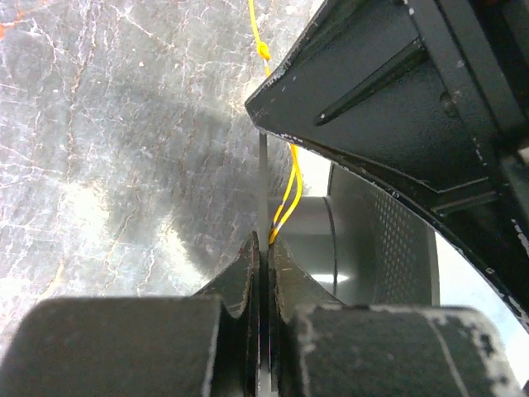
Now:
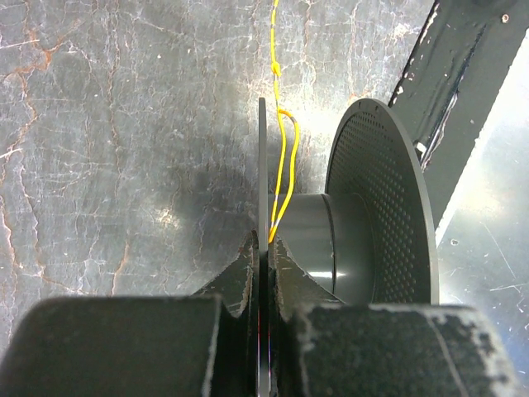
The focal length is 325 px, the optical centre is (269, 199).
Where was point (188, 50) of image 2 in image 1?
[176, 65]
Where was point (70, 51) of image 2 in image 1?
[32, 32]
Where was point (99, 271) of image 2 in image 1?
[19, 292]
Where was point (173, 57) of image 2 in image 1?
[158, 68]
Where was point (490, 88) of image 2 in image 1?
hidden
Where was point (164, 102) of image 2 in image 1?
[136, 115]
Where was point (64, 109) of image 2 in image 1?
[11, 99]
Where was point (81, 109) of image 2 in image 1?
[33, 103]
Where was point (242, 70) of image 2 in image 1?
[229, 99]
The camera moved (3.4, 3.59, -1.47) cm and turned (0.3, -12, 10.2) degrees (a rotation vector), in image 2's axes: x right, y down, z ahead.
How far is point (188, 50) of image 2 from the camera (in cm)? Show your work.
In image 1: (176, 65)
Lens distortion: small
Corrected for the turn = (176, 65) rotated by (-0.3, 12, -10.2) degrees = (225, 85)
Shift in x = 225 - 188 = 37 px
Pixels from centre = 225 - 269 = -44 px
Depth = (focal length · move right - pixels from centre · move ahead) / shift = (325 · 3.4 - (-44) · (-1.47)) / 37 = (1105 - 64.68) / 37 = 1040.32 / 37 = 28.1 cm
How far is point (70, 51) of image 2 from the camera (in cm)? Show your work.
In image 1: (32, 32)
Lens distortion: small
Corrected for the turn = (32, 32) rotated by (-0.3, 12, -10.2) degrees = (102, 88)
Shift in y = 88 - 51 = 37 px
Pixels from centre = 88 - 199 = -111 px
Depth = (focal length · move down - pixels from centre · move ahead) / shift = (325 · 3.59 - (-111) · (-1.47)) / 37 = (1166.75 - 163.17) / 37 = 1003.58 / 37 = 27.1 cm
